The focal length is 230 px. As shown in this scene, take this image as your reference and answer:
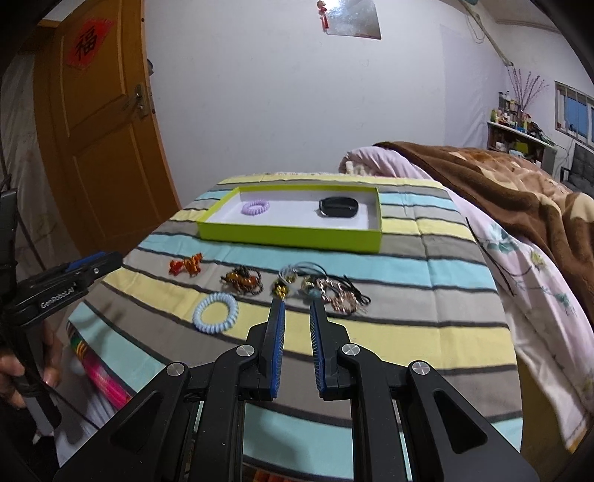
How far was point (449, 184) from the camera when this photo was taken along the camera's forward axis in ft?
1.81

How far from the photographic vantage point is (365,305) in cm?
22.3

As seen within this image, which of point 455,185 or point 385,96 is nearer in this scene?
point 455,185

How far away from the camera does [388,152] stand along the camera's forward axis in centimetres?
68.9

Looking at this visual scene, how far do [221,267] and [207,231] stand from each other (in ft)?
0.27

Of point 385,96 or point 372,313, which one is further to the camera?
point 385,96

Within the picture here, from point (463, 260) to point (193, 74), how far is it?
1.52 metres

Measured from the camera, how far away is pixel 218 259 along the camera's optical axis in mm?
315

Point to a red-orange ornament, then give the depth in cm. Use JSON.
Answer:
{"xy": [186, 264], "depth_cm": 29.7}

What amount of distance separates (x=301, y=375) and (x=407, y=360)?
9.3 centimetres

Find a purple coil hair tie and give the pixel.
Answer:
[255,208]

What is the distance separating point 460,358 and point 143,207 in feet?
4.59

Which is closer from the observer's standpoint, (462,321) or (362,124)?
(462,321)

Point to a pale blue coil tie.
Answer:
[216,313]

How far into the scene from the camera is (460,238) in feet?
0.92

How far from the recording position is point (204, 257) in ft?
1.06

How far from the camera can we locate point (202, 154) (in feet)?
4.18

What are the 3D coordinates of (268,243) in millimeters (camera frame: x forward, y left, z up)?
(325, 38, 7)

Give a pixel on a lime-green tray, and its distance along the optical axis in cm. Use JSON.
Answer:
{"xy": [290, 237], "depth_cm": 30.8}

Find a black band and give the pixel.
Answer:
(339, 207)

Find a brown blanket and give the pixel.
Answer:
(520, 192)

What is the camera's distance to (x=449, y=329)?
0.18 meters

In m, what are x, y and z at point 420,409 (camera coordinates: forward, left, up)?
(0.048, -0.037, -0.048)
